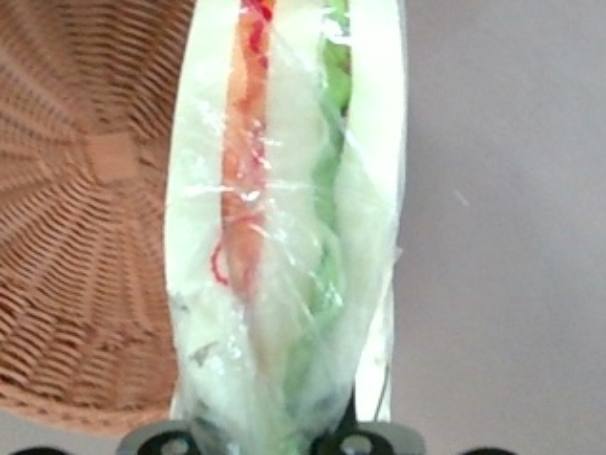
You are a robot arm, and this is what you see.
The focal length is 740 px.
<question>Let me know the depth of pixel column 111, row 371.</question>
<answer>17.0 in</answer>
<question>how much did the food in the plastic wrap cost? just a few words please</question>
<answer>can't tell from the photo</answer>
<question>Please report the distance between the lens and pixel column 538, row 329.</question>
<answer>16.8 in</answer>
<question>Say how far the sandwich at column 287, row 234 is from pixel column 54, row 398.</question>
<answer>13.2 in</answer>
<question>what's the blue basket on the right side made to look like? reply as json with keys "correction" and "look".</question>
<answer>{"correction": "the basket is brown and on the left side, not blue and on the right", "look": "woven wicker"}</answer>
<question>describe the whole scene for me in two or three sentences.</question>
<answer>a gripper at the bottom of the view is at one end of a sandwich in clear plastic wrap, with orange-red and green fillings showing between pale slices of bread. a round brown woven basket sits to the left. the rest of the background is a plain grey surface.</answer>
<question>please estimate depth for the sandwich at column 287, row 234</question>
<answer>5.0 in</answer>
